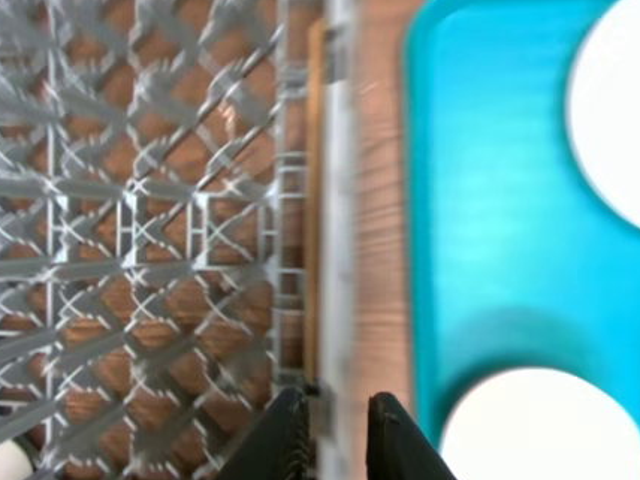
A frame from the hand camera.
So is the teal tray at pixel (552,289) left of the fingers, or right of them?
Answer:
right
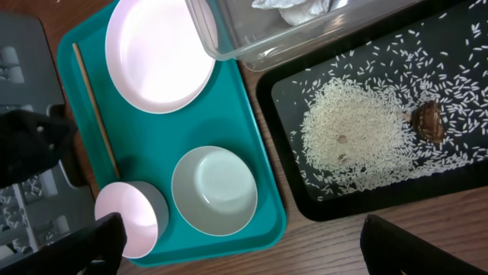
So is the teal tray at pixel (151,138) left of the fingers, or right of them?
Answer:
left
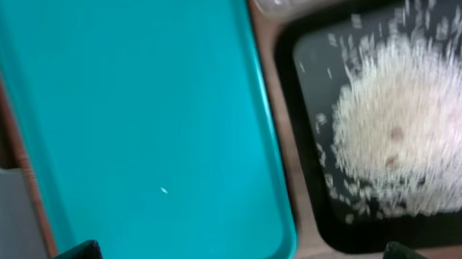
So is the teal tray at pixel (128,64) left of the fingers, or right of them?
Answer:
left
